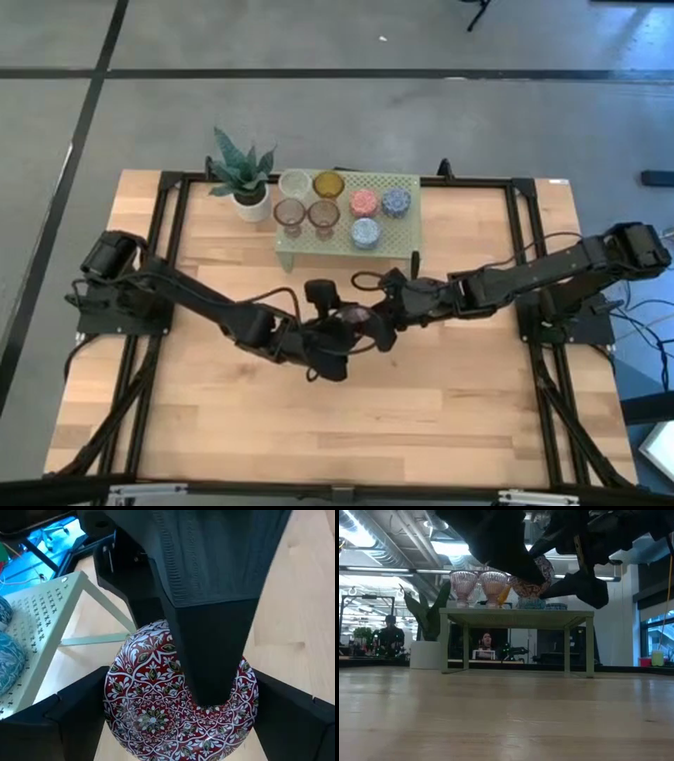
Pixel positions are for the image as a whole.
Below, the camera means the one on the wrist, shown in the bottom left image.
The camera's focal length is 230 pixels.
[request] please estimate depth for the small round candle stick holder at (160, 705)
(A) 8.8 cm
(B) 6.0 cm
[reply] A
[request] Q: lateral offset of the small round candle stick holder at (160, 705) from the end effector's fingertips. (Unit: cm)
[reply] Left 0.8 cm.
